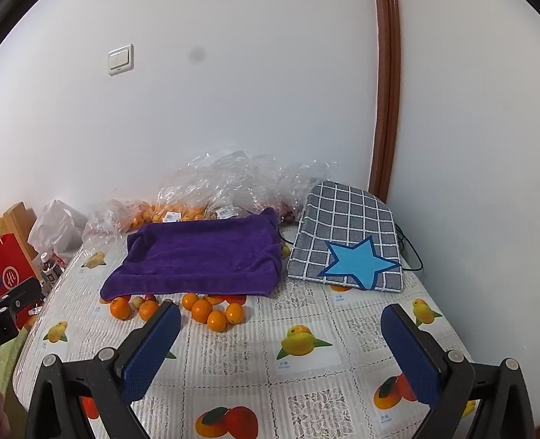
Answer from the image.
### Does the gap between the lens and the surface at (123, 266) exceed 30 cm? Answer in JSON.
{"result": true}

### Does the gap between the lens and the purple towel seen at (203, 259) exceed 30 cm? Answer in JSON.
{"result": true}

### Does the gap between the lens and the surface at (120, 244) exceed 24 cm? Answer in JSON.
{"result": true}

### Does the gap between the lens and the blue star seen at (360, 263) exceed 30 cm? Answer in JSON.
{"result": true}

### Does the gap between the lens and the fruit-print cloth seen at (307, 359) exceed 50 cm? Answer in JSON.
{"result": false}

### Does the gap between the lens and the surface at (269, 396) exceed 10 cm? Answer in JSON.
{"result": true}

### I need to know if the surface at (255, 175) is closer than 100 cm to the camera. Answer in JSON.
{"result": true}

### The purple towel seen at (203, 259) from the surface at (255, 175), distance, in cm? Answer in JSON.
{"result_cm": 26.0}

